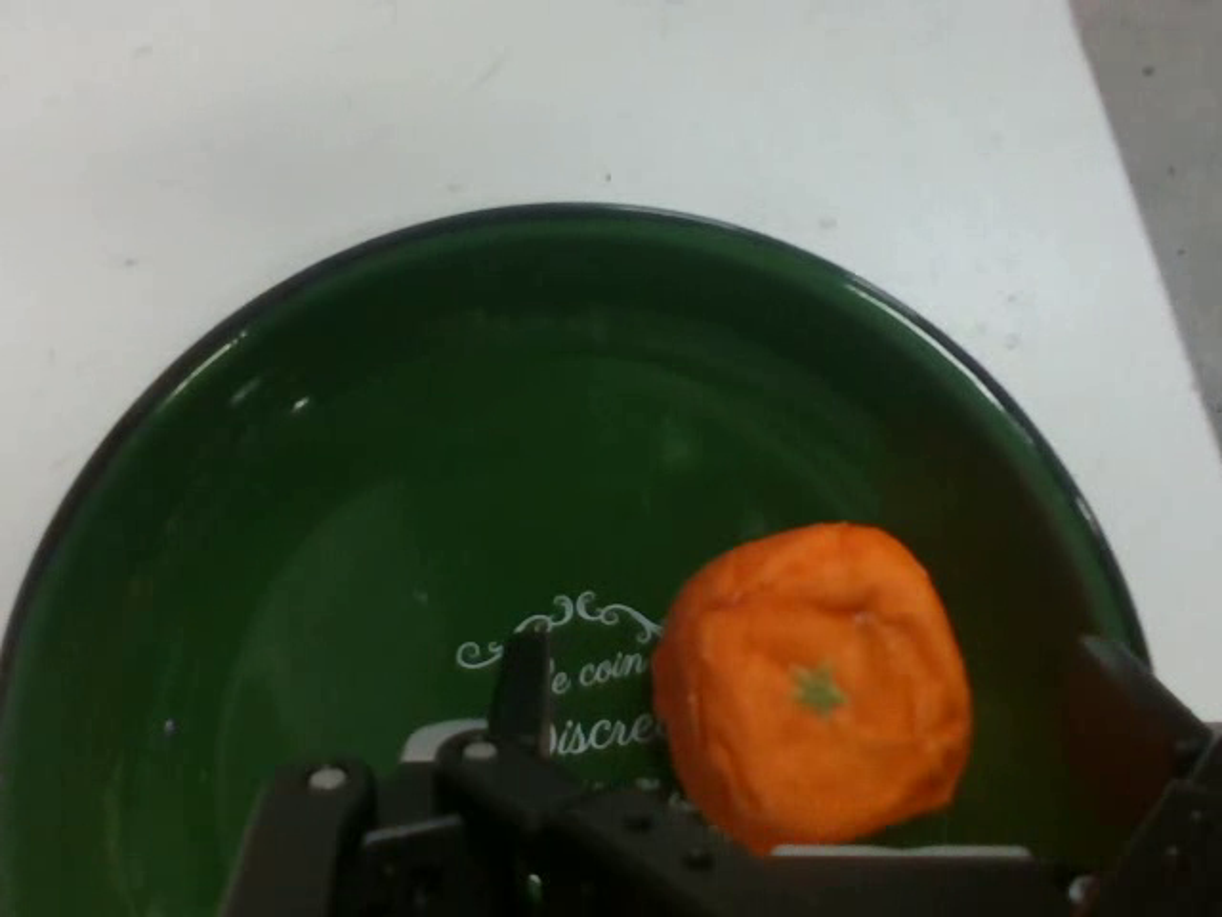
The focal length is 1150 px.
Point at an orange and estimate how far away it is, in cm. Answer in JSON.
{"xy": [812, 702], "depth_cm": 20.3}
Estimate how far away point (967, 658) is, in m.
0.242
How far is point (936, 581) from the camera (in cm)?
24.5
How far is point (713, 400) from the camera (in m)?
0.259
